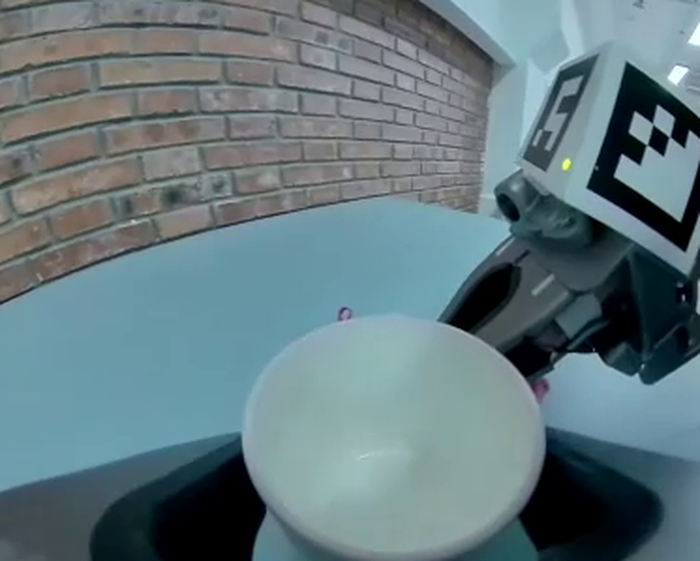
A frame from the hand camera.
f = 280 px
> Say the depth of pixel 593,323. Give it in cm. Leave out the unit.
9.6
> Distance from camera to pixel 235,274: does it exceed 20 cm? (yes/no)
Yes.
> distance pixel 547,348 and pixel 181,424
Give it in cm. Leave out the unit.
21.7
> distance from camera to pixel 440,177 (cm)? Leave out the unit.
110.6
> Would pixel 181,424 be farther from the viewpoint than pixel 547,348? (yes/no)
Yes.
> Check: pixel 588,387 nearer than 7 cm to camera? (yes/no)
No.
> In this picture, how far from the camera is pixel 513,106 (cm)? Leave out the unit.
114.0
